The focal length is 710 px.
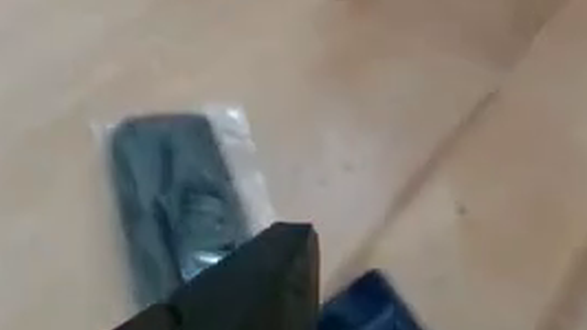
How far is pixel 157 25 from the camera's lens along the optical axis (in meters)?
0.215

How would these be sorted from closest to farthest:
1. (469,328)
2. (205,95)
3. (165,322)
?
(165,322)
(469,328)
(205,95)

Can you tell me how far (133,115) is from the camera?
199 mm

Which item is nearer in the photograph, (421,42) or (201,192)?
(201,192)

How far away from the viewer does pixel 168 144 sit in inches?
7.66

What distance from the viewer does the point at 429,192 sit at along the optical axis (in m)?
0.194

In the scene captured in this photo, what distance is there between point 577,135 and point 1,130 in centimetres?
16.0

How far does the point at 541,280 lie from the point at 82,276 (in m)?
0.114

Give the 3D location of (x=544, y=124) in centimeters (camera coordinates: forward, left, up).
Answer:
(20.9, -7.6, 1.2)

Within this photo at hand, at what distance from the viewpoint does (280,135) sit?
19.9cm

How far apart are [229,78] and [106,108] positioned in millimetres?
34

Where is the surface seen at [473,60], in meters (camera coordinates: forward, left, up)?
(0.219, -0.057, 0.033)

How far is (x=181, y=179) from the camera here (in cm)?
19.0

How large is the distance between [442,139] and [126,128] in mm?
87

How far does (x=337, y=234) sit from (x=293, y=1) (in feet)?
0.263

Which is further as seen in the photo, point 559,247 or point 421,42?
point 421,42

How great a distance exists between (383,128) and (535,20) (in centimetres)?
7.3

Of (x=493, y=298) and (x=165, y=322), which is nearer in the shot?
(x=165, y=322)

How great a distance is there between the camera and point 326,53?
0.215 metres

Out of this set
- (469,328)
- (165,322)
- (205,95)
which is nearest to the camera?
(165,322)

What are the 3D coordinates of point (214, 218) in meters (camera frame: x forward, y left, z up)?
(0.185, 0.019, -0.013)

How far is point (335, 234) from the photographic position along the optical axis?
0.186 m

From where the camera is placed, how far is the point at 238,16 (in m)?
0.219
